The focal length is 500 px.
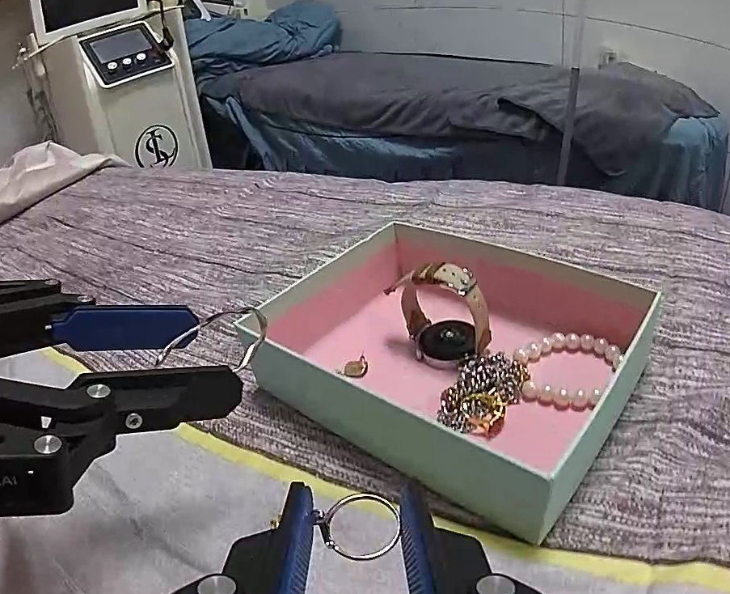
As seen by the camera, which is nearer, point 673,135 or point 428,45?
point 673,135

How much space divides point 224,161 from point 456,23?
99.1 centimetres

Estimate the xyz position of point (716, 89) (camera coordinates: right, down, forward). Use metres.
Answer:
(0.950, -0.610, 1.022)

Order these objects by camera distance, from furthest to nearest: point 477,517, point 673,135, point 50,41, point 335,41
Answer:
point 335,41 → point 50,41 → point 673,135 → point 477,517

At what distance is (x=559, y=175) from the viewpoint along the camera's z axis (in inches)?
31.07

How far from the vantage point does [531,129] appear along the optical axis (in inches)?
31.38

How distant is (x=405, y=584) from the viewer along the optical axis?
0.175 meters

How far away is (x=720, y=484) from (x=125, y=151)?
1.340m

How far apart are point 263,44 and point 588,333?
191.8 centimetres

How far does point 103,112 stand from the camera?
1060 mm

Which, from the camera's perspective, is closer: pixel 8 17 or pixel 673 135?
pixel 673 135

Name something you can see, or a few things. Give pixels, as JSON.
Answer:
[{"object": "ring", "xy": [361, 527]}]

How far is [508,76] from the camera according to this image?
106.4cm

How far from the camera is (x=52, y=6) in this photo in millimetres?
985

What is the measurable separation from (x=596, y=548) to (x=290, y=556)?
0.153 m

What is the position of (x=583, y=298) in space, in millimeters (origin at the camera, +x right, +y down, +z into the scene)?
(130, -2, 276)

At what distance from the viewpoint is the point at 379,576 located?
0.180 metres

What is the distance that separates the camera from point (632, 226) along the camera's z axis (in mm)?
400
